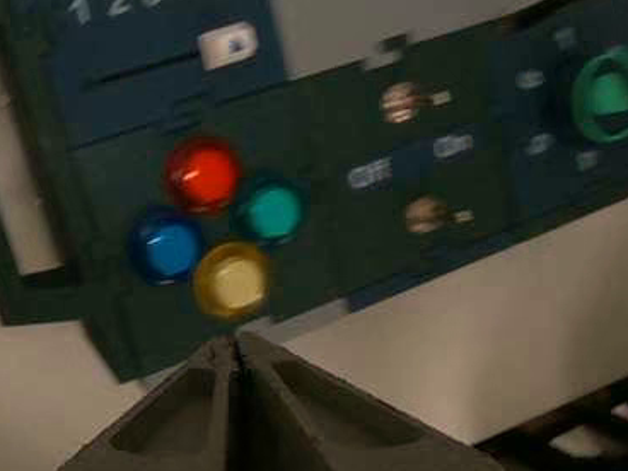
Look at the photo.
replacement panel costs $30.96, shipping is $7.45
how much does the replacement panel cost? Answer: the replacement panel costs $30.96.
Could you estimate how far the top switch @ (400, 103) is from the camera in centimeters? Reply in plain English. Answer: The top switch @ (400, 103) lies at roughly 35.6 centimeters from the camera.
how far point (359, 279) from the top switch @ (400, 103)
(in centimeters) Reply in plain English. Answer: The segment joining point (359, 279) and the top switch @ (400, 103) has a length of 8.5 centimeters.
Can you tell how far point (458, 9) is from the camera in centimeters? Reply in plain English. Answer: The image puts point (458, 9) at a depth of 36.4 centimeters.
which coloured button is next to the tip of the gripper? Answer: the yellow one
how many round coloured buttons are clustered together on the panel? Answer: there are four round coloured buttons.
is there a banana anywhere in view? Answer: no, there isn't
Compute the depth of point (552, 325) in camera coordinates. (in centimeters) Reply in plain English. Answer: The depth of point (552, 325) is 53.0 centimeters.
